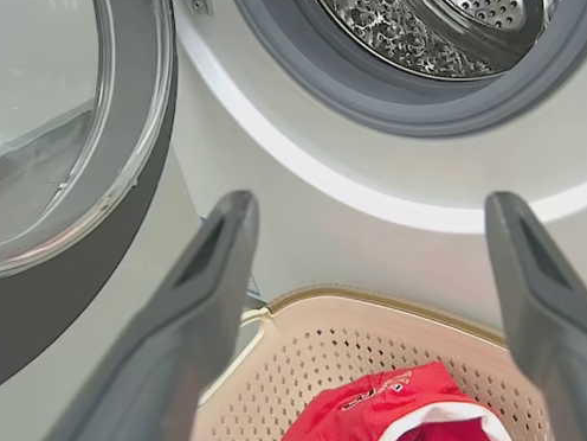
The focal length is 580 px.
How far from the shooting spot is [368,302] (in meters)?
0.545

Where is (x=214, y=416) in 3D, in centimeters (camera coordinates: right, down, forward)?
(-6.5, 16.0, 51.2)

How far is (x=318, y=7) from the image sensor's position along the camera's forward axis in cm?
49.7

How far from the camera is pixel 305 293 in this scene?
0.565m

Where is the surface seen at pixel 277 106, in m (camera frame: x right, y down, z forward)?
(-0.017, -0.104, 0.530)

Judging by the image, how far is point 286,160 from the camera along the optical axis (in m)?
0.543

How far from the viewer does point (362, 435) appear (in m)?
0.452

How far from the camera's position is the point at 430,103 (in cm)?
43.0

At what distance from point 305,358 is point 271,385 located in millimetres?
42

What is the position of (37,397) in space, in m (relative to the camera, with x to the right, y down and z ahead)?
(-0.297, 0.203, 0.728)

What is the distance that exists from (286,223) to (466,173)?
0.217 meters

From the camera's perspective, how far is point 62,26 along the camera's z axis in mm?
366

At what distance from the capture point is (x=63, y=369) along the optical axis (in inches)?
29.69

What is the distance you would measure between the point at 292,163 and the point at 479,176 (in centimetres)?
17.9

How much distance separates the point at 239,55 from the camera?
20.47 inches

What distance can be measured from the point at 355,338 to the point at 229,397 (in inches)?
5.14

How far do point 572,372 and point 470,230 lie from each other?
1.291 feet

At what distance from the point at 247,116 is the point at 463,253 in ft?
0.760
